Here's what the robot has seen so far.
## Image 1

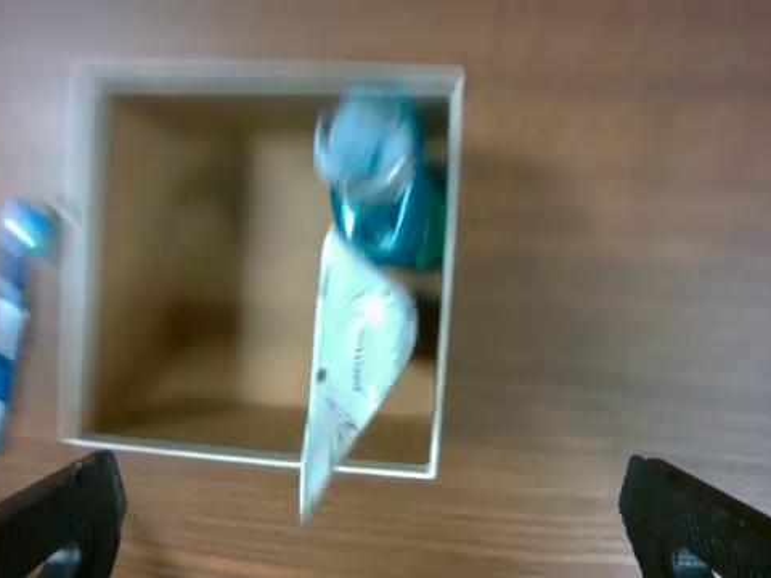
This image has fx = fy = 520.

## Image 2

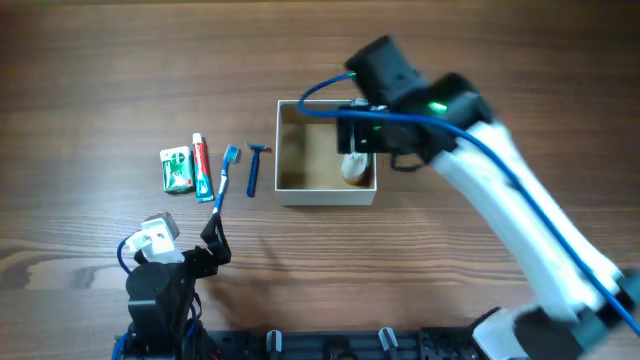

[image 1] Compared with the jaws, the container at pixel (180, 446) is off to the left.
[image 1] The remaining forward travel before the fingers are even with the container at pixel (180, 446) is 0.124 m.
